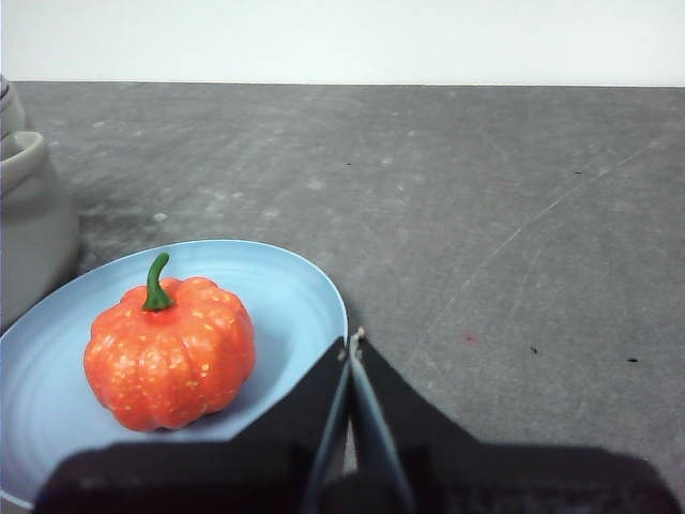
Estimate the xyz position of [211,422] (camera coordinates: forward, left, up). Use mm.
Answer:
(253, 73, -87)

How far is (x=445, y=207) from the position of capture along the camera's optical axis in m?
0.42

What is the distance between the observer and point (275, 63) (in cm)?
76.6

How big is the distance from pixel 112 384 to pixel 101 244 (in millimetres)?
219

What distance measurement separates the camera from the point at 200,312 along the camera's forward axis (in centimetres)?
23.9

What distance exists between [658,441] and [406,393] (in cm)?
20.3

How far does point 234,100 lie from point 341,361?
676 millimetres

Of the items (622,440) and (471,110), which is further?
(471,110)

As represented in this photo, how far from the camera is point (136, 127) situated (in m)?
0.63

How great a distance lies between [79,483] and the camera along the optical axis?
0.05 metres

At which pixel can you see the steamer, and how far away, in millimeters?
[30,220], 287 millimeters

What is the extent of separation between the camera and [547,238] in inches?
14.77

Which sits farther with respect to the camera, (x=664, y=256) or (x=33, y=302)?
(x=664, y=256)

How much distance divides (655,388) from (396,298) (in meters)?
0.15

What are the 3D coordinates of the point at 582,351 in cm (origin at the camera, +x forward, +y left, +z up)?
(28.1, -13.4, -5.6)

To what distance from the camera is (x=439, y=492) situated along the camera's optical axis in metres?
0.05

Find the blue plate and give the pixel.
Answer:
(288, 296)

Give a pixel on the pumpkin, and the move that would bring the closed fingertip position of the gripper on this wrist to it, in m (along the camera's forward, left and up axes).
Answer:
(170,353), offset (0.089, 0.083, -0.019)

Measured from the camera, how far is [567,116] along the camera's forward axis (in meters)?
0.59
